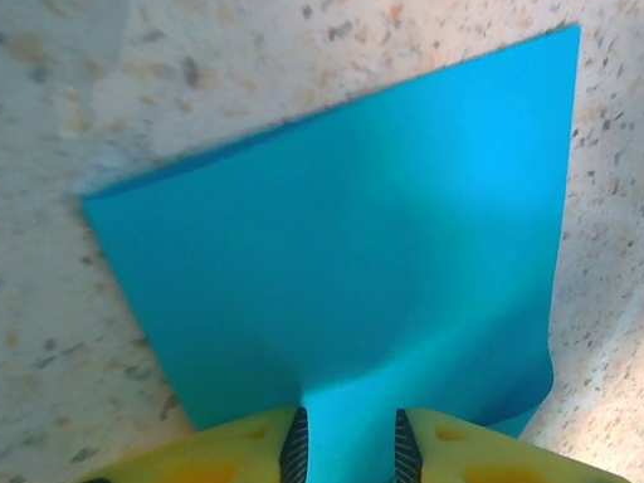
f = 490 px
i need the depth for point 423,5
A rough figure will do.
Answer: 8 cm
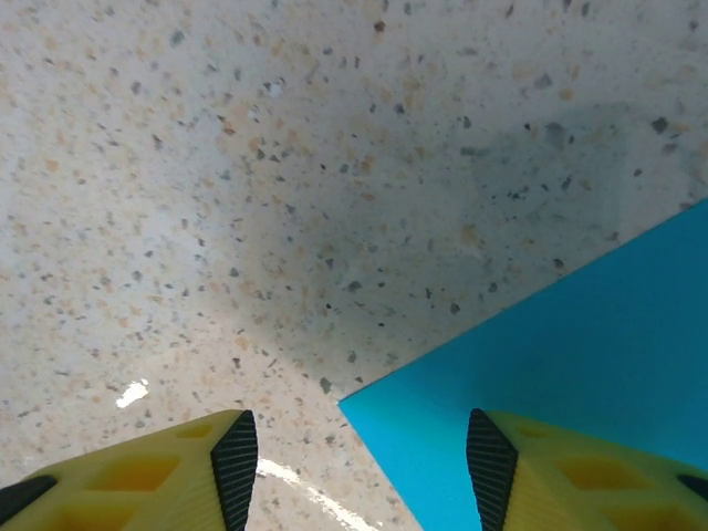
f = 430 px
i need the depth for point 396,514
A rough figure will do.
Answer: 11 cm
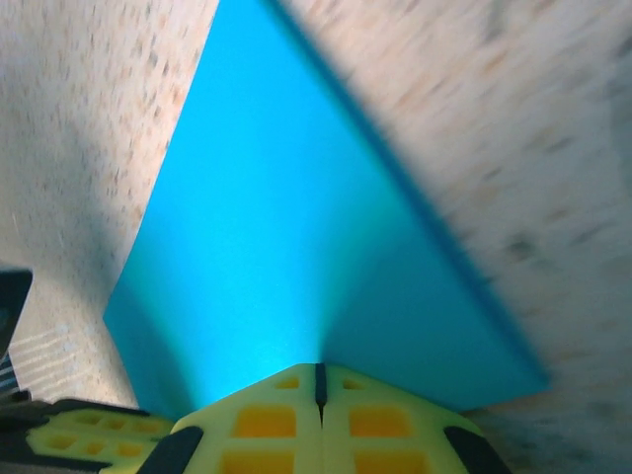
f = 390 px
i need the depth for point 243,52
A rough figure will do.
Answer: 9 cm
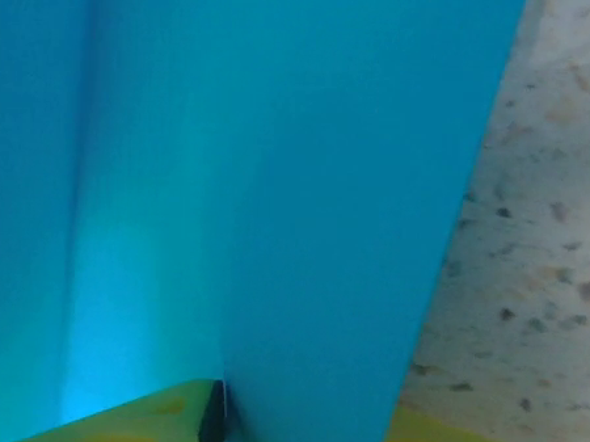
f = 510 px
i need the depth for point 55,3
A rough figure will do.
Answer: 10 cm
